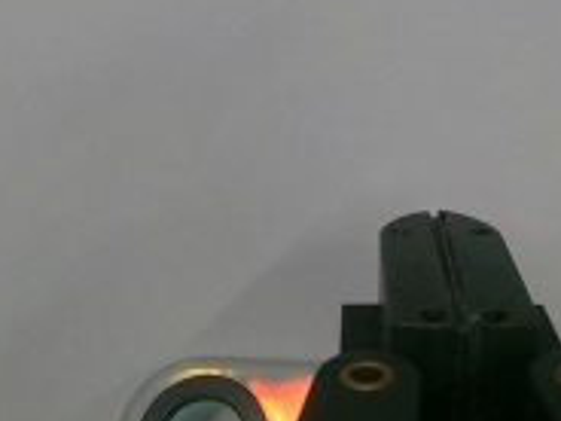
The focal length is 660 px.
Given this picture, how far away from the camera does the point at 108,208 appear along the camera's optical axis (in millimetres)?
132

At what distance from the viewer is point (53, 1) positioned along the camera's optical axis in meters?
0.158

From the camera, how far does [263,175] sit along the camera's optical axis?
0.131 metres

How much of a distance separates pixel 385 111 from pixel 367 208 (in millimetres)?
23

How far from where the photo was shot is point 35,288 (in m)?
0.126

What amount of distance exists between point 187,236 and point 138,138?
2.5 centimetres

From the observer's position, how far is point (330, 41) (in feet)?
0.475

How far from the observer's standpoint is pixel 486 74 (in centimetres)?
13.6

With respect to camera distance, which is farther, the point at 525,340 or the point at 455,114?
the point at 455,114

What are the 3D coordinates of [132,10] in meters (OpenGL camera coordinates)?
(-0.032, 0.044, -0.154)

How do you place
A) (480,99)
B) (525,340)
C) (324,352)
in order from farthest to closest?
(480,99) > (324,352) > (525,340)

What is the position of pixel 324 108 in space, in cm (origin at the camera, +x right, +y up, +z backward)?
(1.0, 2.1, -13.7)

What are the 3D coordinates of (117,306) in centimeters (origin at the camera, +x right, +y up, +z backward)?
(-2.8, -1.7, -12.2)

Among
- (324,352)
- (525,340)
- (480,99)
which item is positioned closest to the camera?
(525,340)

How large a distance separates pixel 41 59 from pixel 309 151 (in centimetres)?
6.3

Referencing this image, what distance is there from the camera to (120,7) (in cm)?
15.5

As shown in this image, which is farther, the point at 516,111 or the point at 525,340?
the point at 516,111

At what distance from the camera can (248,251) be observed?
0.124 meters

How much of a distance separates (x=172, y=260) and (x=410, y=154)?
50 millimetres

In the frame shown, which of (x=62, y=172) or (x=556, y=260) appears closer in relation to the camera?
(x=556, y=260)

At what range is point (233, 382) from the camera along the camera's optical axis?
10.3 cm
